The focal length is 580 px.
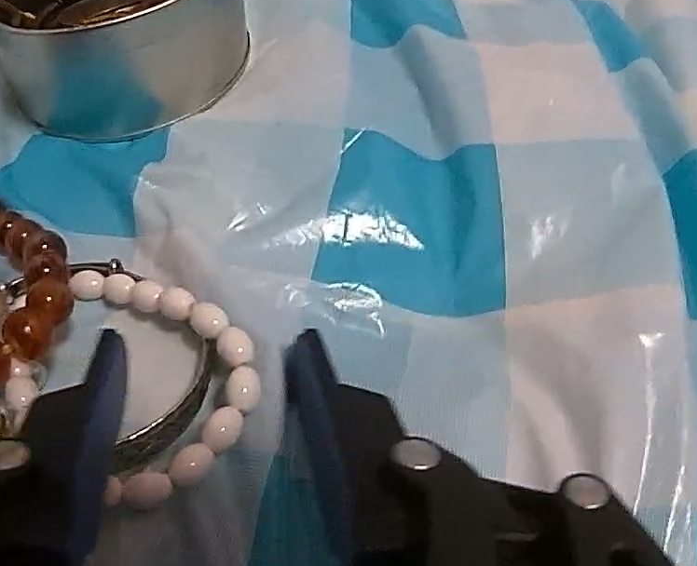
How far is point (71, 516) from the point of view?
0.065 meters

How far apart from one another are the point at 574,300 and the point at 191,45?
0.456 ft

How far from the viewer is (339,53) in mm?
198

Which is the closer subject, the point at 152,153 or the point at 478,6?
the point at 152,153

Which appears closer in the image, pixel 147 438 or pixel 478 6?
pixel 147 438

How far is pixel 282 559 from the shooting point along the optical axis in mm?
102

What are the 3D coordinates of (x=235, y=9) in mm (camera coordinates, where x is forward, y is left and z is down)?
(181, 37, -95)

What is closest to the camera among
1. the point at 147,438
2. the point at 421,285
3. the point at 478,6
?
the point at 147,438

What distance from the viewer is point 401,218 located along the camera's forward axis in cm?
16.7

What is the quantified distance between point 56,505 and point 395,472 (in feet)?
0.154

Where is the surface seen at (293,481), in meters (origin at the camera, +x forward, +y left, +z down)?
(0.111, 0.010, 0.040)

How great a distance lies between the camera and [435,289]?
159 millimetres

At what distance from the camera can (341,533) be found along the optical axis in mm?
74

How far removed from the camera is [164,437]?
11.5cm

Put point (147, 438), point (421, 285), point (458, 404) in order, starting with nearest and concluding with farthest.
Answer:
point (147, 438) → point (458, 404) → point (421, 285)

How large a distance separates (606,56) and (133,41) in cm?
18.1

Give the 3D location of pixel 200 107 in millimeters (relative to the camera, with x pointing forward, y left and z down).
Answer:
(190, 51, -62)

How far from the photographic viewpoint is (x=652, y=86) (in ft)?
0.624

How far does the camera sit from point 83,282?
0.134m

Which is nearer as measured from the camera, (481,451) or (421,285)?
(481,451)

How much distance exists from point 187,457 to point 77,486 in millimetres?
39

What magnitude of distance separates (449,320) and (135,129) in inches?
4.74
